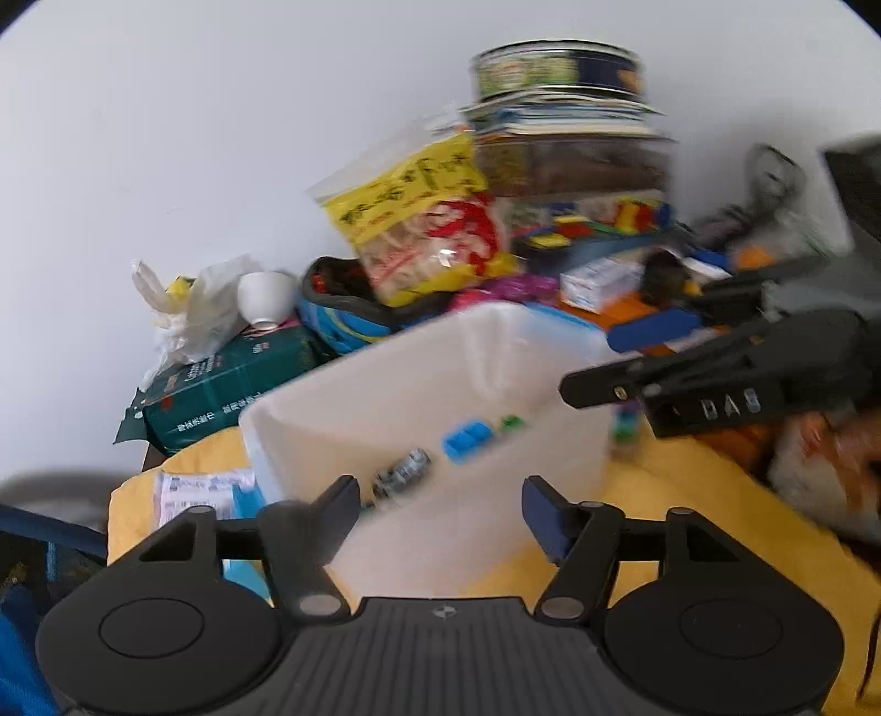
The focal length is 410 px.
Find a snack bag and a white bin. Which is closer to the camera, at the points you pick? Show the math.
Snack bag: pixel (414, 205), depth ≈ 52.6 cm
White bin: pixel (488, 361), depth ≈ 39.8 cm
Depths: 39.8 < 52.6
Closer to the camera: white bin
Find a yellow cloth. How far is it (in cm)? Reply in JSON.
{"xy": [668, 473], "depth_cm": 33.1}
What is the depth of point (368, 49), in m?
0.454
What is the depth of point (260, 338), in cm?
53.0
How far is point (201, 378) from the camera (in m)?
0.462
